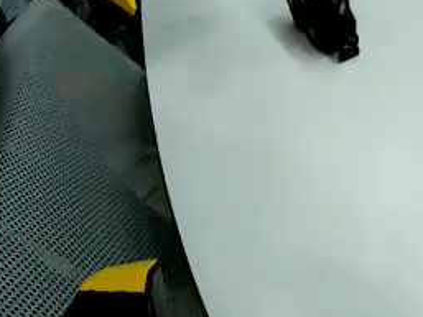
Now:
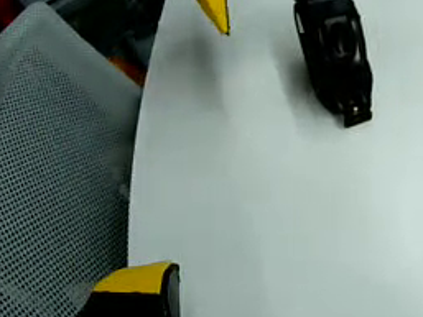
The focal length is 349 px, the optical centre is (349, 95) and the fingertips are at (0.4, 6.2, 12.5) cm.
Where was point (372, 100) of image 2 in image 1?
[358, 39]
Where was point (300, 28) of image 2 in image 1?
out of view
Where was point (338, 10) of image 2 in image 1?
out of view
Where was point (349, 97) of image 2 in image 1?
[339, 39]
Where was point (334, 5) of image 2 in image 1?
out of view
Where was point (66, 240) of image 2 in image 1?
[95, 206]
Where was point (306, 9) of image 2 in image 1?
out of view
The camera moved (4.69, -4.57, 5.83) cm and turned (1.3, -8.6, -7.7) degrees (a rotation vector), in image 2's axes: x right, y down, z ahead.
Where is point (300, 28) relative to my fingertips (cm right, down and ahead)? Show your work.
Same point in image 1: out of view, so can't triangulate
Depth by eye ≈ 28.5 cm
Right of the camera ≈ -4.1 cm
Down from the camera ≈ -5.6 cm
From the fingertips = (right, down, depth) - fingertips = (-4.1, -5.6, 28.5) - (0.4, 6.2, 12.5) = (-4.5, -11.8, 16.0) cm
Would the fingertips close on that exact spot? no
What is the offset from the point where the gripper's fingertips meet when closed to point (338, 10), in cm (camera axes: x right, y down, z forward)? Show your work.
Same point in image 1: out of view, so can't triangulate
Depth by eye ≈ 25.5 cm
Right of the camera = (x - centre x) · depth / focal length = (338 - 349) · 25.5 / 349 = -0.8 cm
Down from the camera = (y - centre y) · depth / focal length = (10 - 95) · 25.5 / 349 = -6.2 cm
From the fingertips = (right, down, depth) - fingertips = (-0.8, -6.2, 25.5) - (0.4, 6.2, 12.5) = (-1.2, -12.4, 13.0) cm
Would the fingertips close on that exact spot? no
